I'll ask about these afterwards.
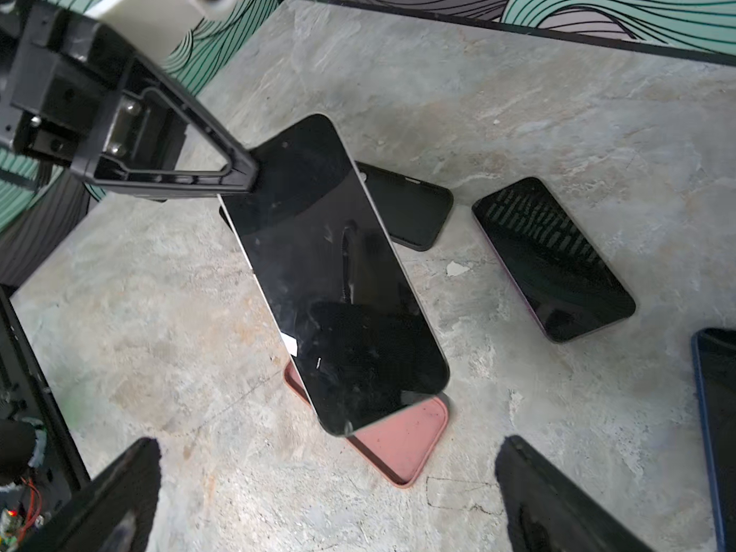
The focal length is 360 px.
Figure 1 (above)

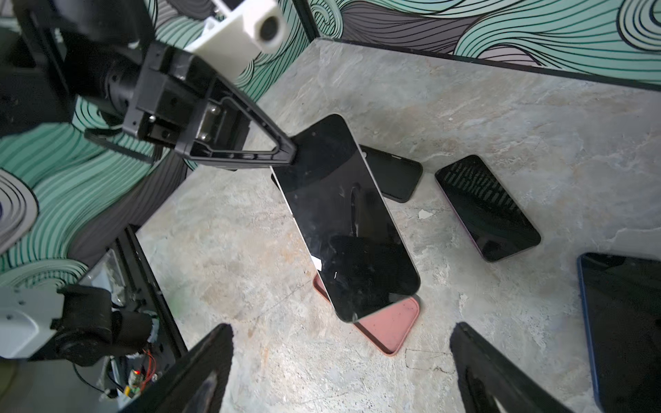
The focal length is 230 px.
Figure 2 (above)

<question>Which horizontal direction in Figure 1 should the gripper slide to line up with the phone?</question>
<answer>right</answer>
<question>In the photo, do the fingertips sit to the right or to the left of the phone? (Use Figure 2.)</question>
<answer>left</answer>
